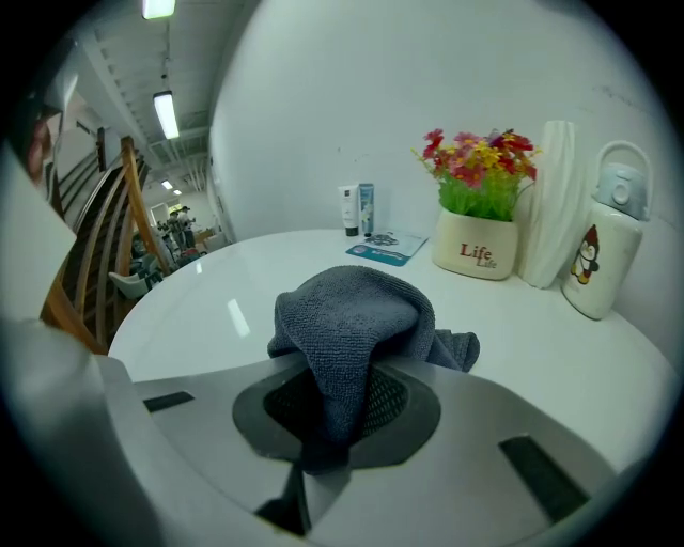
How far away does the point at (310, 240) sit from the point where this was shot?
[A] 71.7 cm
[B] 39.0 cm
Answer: B
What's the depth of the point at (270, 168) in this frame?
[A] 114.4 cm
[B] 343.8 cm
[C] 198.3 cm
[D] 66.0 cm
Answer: D
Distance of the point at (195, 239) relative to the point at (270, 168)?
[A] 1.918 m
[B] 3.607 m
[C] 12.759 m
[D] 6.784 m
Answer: B
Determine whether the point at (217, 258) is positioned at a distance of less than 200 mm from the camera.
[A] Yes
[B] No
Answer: B
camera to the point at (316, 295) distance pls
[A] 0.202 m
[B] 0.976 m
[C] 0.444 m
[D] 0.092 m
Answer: D
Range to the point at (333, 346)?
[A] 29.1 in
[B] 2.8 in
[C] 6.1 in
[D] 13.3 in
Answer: B
